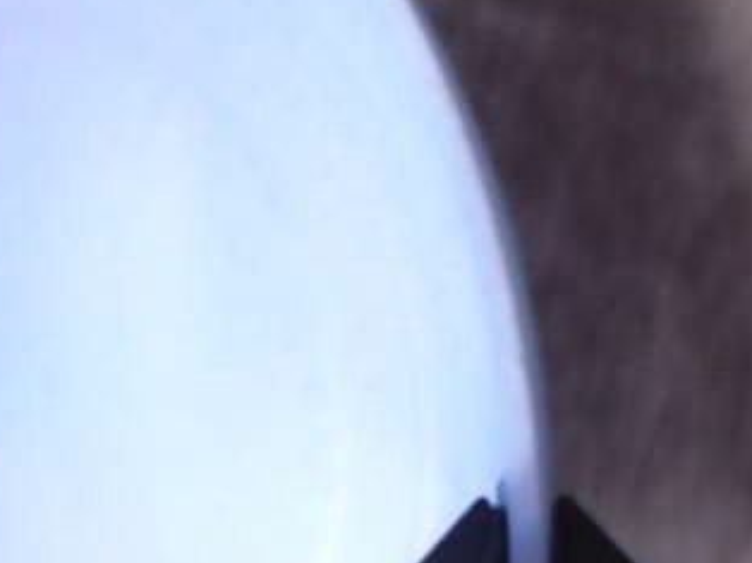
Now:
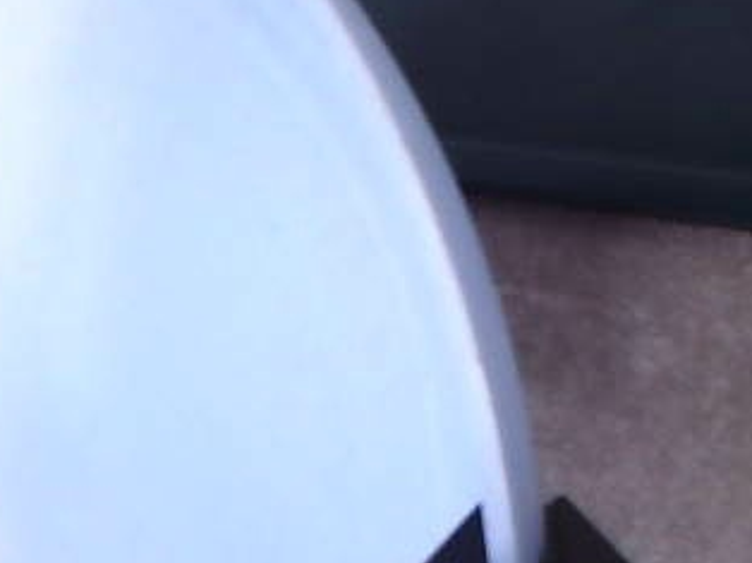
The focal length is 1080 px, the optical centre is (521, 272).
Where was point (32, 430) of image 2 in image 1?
out of view
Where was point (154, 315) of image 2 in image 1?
out of view
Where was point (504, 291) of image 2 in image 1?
[430, 0]
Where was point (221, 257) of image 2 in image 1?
out of view
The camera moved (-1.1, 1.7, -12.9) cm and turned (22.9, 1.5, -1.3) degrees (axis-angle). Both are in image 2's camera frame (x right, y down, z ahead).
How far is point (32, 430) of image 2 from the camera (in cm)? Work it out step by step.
Same point in image 1: out of view, so can't triangulate
Depth by eye ≈ 18.9 cm
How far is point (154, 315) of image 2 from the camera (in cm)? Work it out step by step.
Same point in image 1: out of view, so can't triangulate
Depth by eye ≈ 16.2 cm
